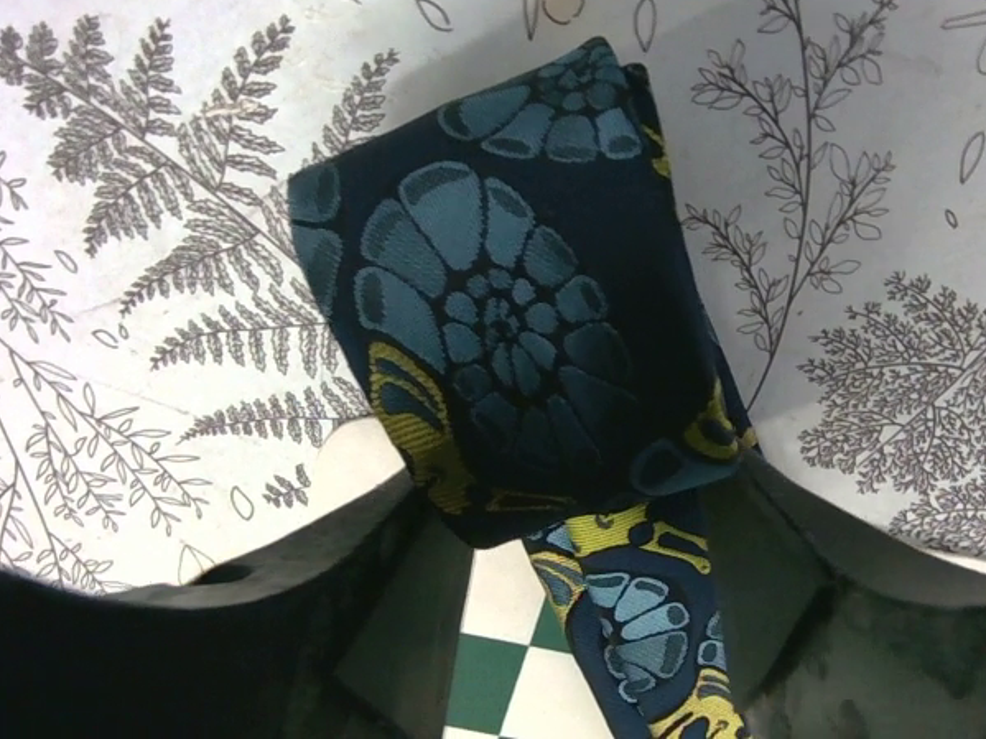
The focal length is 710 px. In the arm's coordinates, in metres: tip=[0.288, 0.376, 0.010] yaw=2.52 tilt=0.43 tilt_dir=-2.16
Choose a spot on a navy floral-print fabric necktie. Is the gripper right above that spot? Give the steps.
Navy floral-print fabric necktie: at (491, 252)
Where the gripper would land: (589, 430)
Error right in the picture ≈ -0.010 m
Error up in the picture ≈ 0.054 m
Picture right, in the arm's axes = (cos(yaw), sin(yaw)) = (cos(2.52), sin(2.52)) = (-0.813, 0.582)
Picture up, in the arm's axes = (-sin(yaw), cos(yaw)) = (-0.582, -0.813)
Move = error right × picture right + error up × picture up = -0.010 × (-0.813, 0.582) + 0.054 × (-0.582, -0.813) = (-0.023, -0.050) m
Target = tip + move = (0.288, 0.376) + (-0.023, -0.050) = (0.265, 0.326) m
Distance to move = √((-0.023)² + (-0.050)²) = 0.055 m
Lined up (within 0.02 m)? 0.055 ≥ 0.02, so no
